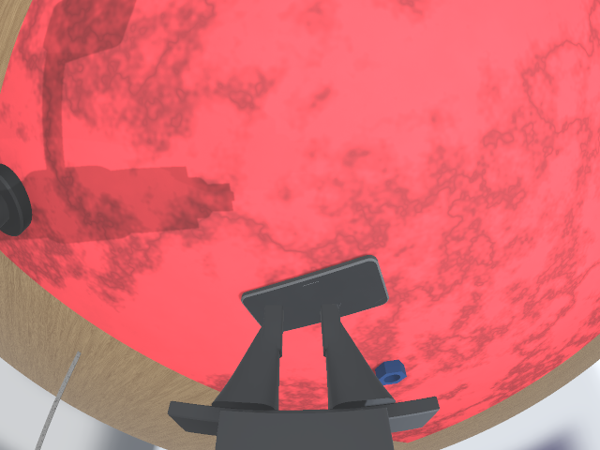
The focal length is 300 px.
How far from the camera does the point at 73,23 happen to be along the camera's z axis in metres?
0.148

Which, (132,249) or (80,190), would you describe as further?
(132,249)

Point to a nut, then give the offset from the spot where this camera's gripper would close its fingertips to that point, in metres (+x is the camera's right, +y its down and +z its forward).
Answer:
(391, 369), offset (0.125, 0.160, 0.226)

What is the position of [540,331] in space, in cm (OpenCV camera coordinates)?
(41.3, 18.3, 36.8)

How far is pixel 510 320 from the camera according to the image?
0.340 m

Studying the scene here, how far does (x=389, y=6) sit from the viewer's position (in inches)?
6.13

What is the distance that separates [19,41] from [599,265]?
2.543ft

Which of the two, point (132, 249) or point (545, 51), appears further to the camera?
point (132, 249)

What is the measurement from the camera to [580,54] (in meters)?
0.150

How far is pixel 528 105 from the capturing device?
18.5cm

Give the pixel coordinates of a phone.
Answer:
(320, 288)

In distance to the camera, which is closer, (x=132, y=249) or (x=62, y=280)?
(x=132, y=249)

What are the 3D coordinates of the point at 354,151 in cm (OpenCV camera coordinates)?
(4.1, -5.5, 21.6)

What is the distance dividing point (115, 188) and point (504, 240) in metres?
0.387

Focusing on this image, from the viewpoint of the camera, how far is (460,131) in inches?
8.00

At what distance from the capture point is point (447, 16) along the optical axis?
0.155 meters

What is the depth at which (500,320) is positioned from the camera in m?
0.337

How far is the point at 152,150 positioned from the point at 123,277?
165 mm

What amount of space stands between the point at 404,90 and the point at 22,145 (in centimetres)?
36.0
